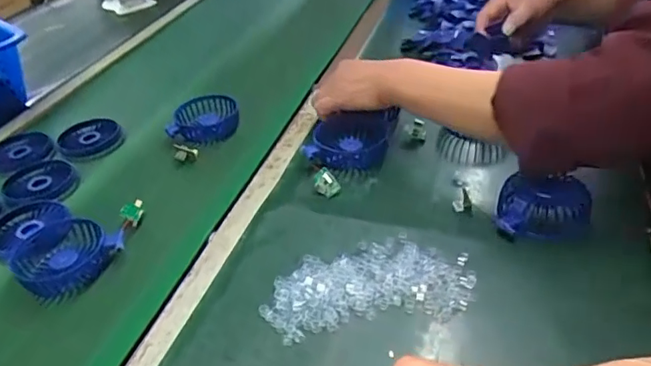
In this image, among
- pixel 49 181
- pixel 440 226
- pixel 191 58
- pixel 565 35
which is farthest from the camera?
pixel 191 58

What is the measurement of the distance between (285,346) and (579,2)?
62.2 centimetres

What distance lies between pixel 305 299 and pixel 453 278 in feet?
0.439

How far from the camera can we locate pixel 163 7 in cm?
116.5

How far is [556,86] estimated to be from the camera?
18.41 inches

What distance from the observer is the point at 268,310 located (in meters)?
0.463

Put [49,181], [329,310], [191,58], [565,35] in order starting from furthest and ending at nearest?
[191,58], [565,35], [49,181], [329,310]

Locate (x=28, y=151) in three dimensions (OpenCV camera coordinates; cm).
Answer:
(-40.5, -4.3, 71.9)

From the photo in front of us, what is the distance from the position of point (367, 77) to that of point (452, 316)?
0.999 ft

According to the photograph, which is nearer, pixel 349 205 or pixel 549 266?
pixel 549 266

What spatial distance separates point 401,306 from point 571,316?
0.144 meters

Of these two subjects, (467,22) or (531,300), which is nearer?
(531,300)

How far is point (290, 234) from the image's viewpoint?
545 mm

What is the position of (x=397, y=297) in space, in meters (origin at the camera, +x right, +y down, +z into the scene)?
(0.064, 0.101, 0.466)

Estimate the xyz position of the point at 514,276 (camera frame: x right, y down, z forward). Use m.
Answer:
(0.173, 0.085, 0.482)

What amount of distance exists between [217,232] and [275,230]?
2.70 inches

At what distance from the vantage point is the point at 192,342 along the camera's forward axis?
0.447 metres

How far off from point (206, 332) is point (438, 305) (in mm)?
201

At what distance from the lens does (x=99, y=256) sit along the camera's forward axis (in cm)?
53.1

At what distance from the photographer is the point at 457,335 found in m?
0.438

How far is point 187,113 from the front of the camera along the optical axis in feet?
2.443

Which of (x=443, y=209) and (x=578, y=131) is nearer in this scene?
(x=578, y=131)

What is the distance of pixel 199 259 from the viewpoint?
1.776ft
